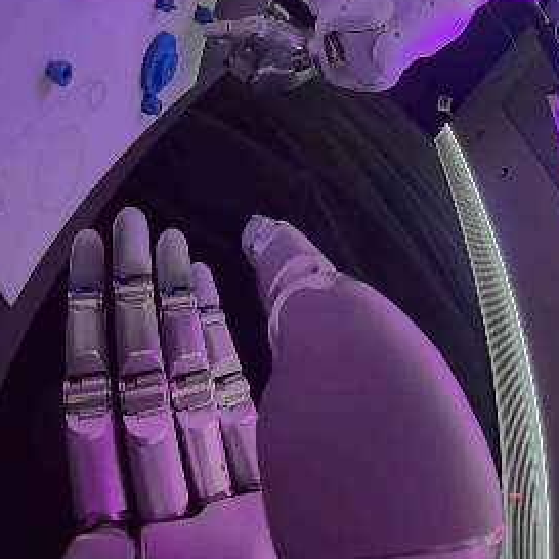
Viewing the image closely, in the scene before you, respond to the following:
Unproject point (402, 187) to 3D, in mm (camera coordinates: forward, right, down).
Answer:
(1376, 647, -406)

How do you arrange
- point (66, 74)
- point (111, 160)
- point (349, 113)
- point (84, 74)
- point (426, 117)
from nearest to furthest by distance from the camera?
point (66, 74) → point (84, 74) → point (111, 160) → point (349, 113) → point (426, 117)

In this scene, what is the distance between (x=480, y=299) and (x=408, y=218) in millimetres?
699

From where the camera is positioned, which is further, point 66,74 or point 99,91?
point 99,91

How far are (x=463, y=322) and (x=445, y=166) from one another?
141.1 cm

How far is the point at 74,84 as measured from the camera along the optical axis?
0.550 ft

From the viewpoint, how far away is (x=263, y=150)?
84.0 cm

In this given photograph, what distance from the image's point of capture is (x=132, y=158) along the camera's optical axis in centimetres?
34.8

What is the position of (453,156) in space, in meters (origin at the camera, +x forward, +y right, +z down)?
(2.066, 1.487, -0.896)

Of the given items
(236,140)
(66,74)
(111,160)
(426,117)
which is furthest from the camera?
(426,117)

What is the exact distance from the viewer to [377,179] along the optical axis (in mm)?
1232

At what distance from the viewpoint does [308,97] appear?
120.3 centimetres

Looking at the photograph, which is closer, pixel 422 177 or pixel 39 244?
pixel 39 244

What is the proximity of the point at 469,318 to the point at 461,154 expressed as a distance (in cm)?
134.9

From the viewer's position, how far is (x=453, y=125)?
220.4cm

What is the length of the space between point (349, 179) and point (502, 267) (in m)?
1.126

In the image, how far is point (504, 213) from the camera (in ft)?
4.754

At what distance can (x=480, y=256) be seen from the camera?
1534 mm

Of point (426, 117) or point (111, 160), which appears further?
point (426, 117)

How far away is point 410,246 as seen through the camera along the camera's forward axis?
3.793ft

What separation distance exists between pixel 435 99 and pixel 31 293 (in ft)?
9.669

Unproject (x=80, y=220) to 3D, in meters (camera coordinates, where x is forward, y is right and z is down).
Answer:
(0.279, -0.234, -0.064)

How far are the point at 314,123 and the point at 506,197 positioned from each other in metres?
1.395
